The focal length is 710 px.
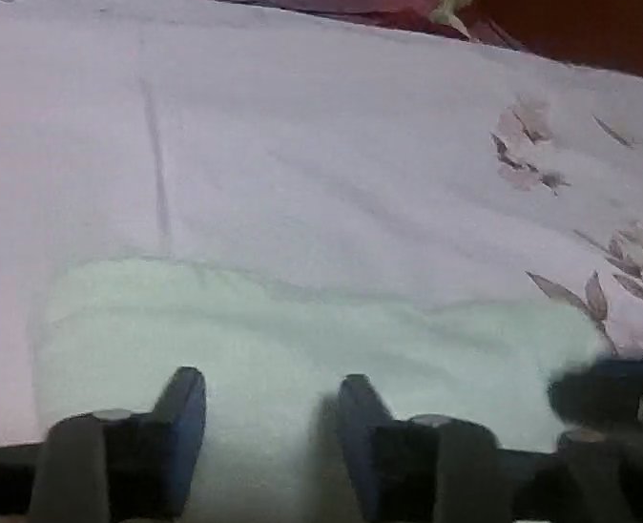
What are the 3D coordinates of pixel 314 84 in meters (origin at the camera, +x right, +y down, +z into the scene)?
(-0.003, -0.094, 0.369)

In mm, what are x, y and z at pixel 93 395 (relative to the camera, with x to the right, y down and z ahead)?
(-58, 35, 175)

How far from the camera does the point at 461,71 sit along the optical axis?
46.2 centimetres

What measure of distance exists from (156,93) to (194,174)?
0.055 meters

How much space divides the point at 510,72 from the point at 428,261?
263 millimetres

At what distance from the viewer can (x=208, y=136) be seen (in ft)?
0.978

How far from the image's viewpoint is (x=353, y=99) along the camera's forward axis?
0.376 m

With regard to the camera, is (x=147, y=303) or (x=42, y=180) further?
(x=42, y=180)

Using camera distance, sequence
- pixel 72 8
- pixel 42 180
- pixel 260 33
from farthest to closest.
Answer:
pixel 260 33
pixel 72 8
pixel 42 180

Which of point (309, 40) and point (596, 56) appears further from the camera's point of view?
point (596, 56)

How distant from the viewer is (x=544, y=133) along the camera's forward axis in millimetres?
449

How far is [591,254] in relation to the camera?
14.47 inches

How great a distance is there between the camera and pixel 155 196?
0.848 ft

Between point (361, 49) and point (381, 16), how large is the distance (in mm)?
834

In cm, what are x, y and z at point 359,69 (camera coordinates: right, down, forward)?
(2.3, -11.2, 40.3)

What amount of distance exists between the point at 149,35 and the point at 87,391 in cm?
22.3

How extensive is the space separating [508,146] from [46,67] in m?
0.268

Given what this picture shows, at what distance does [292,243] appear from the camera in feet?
0.893

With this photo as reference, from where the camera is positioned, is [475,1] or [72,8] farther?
[475,1]

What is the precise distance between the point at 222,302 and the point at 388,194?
138 mm

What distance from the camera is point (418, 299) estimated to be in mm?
279

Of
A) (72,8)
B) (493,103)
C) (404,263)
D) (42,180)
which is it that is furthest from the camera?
(493,103)

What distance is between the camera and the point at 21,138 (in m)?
0.251
